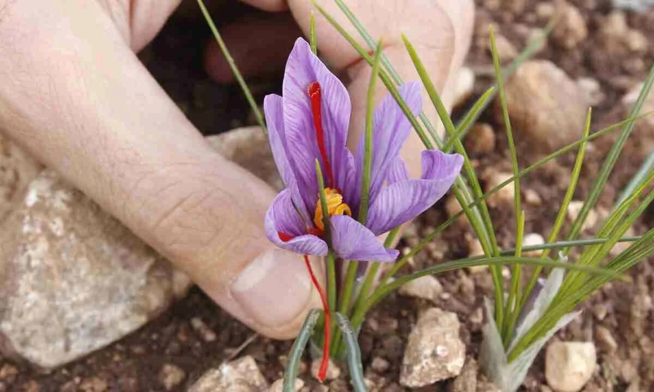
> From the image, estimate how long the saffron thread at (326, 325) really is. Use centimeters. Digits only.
3.0
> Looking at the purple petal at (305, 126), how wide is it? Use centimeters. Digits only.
1.4
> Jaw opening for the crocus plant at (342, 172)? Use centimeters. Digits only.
4.0
